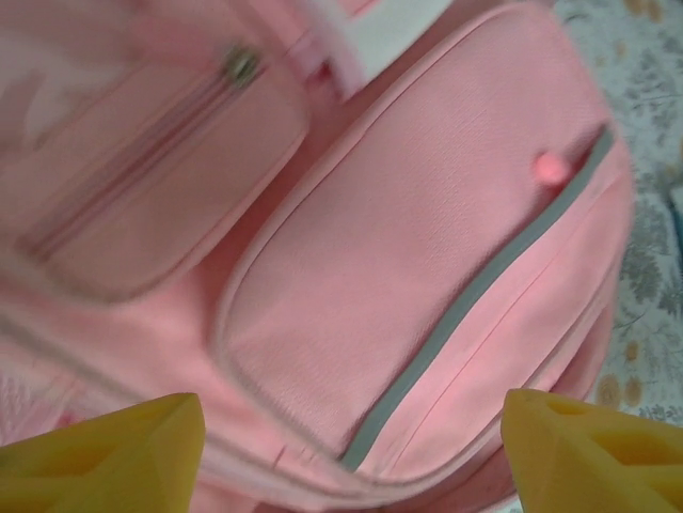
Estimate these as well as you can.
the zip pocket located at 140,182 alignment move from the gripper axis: 0.074 metres left, 0.032 metres up
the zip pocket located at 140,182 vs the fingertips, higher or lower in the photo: higher
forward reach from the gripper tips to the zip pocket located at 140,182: 0.073 metres
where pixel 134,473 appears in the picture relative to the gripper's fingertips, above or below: below
